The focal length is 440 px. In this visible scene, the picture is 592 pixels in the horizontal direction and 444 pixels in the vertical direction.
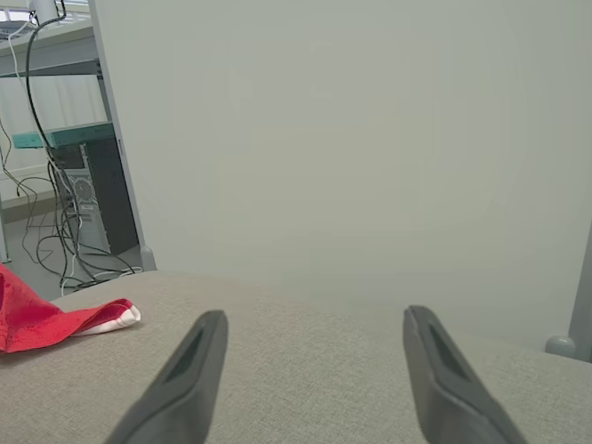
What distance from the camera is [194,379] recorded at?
80mm

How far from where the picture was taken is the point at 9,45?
122.6cm

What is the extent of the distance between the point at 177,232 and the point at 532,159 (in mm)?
756

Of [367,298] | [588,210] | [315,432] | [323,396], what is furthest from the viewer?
[367,298]

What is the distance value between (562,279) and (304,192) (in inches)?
16.99

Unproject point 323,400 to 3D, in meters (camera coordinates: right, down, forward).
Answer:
(0.020, 0.128, 0.299)

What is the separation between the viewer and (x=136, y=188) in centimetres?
107.9

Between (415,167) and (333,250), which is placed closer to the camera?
(415,167)

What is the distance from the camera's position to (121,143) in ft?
3.490

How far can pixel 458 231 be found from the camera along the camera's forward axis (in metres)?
0.654

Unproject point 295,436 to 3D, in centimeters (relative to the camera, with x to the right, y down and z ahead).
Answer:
(-0.1, 13.8, 26.6)

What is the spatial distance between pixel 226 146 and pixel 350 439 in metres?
0.702

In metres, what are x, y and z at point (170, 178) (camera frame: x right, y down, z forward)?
(-0.277, -0.094, 1.001)

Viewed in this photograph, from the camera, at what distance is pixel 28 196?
7.633ft

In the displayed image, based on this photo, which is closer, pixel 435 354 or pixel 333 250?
pixel 435 354

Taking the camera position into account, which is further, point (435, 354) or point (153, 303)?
point (153, 303)

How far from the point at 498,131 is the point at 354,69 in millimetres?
232

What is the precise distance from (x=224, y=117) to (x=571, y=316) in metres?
0.673

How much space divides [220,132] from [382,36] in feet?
1.185

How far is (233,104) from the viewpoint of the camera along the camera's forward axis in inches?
33.27

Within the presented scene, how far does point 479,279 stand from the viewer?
2.134ft

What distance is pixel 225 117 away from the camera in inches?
33.99

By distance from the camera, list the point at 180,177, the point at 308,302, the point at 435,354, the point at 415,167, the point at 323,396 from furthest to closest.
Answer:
1. the point at 180,177
2. the point at 415,167
3. the point at 308,302
4. the point at 323,396
5. the point at 435,354
